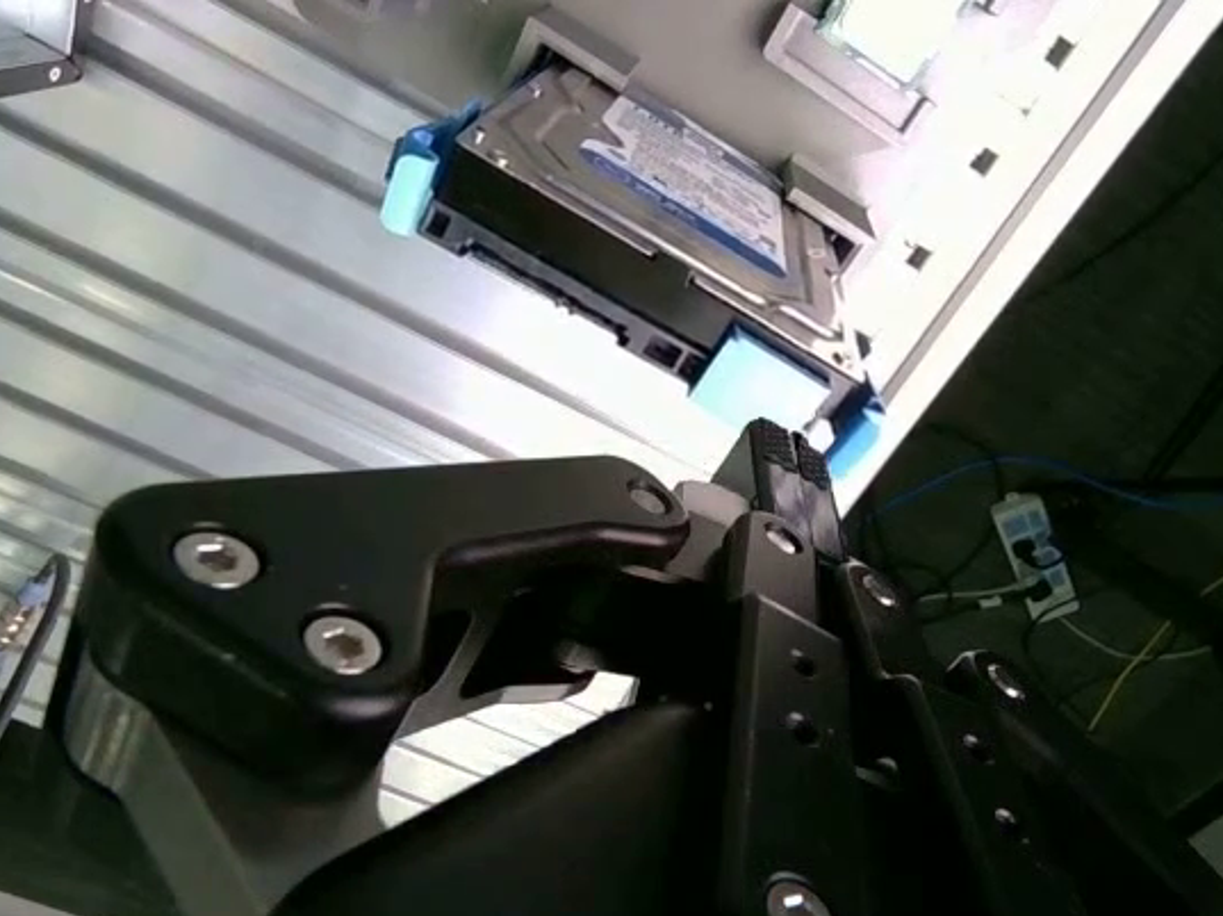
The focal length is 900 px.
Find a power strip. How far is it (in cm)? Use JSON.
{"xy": [1019, 518], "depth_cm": 134.7}
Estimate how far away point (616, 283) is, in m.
0.194
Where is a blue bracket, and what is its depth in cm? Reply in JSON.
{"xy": [422, 153], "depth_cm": 17.3}
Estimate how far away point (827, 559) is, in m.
0.133
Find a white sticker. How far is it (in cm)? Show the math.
Location: (666, 158)
Endpoints: (604, 122), (783, 231)
Size in pixels = sqrt((783 - 604)^2 + (231 - 122)^2) = 210 px
True size: about 5.7 cm
Distance from the camera = focal length * true size / size in pixels = 900 * 5.7 / 210 = 24.4 cm
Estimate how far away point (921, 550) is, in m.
1.405
